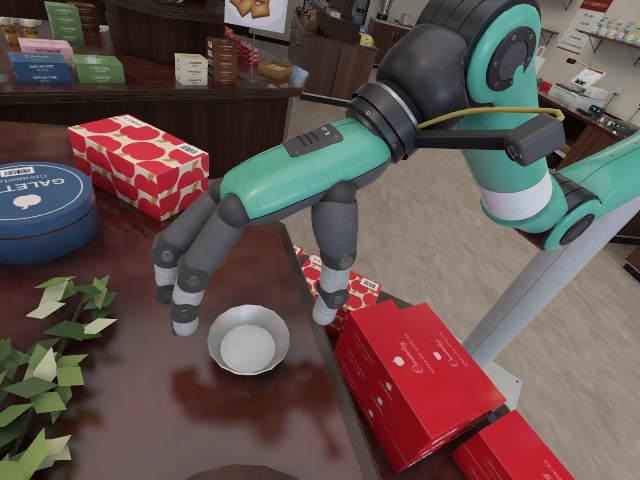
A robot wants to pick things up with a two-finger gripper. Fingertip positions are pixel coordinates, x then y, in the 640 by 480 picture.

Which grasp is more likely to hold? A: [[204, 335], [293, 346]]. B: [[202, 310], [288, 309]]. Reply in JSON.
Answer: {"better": "A", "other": "slips"}

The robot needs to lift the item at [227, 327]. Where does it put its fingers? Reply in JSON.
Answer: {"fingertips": [[200, 341], [295, 349]]}

